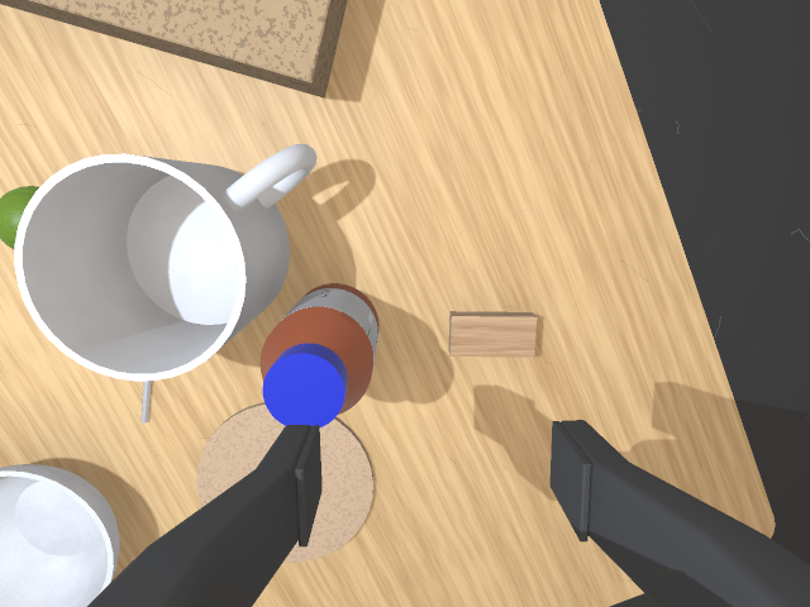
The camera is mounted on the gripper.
1. the 3d offset from hand to the bottle at column 320, row 355 in hand frame
No need to be exact.
Head 4 cm to the left, 2 cm up and 4 cm forward.
2. the 3d offset from hand to the bowl at column 53, row 538 in hand frame
No need to be exact.
Head 21 cm to the left, 12 cm down and 14 cm forward.
3. the 3d offset from hand to the block at column 492, row 334 in hand frame
No need to be exact.
Head 4 cm to the right, 1 cm up and 13 cm forward.
4. the 3d offset from hand to the mug at column 153, row 258 in hand frame
No need to be exact.
Head 14 cm to the left, 4 cm up and 13 cm forward.
5. the 3d offset from hand to the coaster at column 338, row 474 in hand frame
No need to be exact.
Head 5 cm to the left, 8 cm down and 14 cm forward.
6. the 3d offset from hand to the spot at column 763, row 75 in hand frame
No need to be exact.
Head 17 cm to the right, 14 cm up and 13 cm forward.
